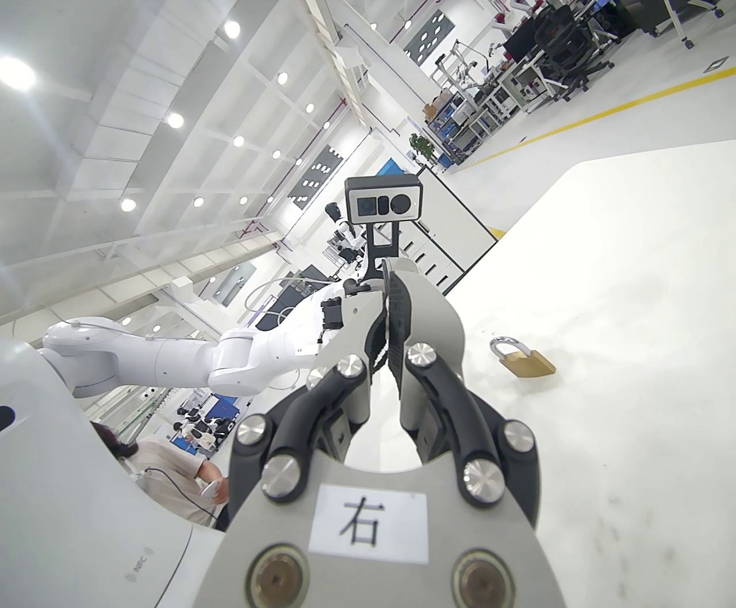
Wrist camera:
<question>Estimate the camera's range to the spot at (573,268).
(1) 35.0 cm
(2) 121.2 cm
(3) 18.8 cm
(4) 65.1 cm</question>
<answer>(1)</answer>
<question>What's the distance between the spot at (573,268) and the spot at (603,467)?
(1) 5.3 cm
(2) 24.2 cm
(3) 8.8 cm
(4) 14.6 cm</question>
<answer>(2)</answer>
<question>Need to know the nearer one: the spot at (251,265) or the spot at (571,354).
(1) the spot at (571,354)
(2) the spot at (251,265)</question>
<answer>(1)</answer>
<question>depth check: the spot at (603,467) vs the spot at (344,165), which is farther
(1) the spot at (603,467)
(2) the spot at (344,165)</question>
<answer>(2)</answer>
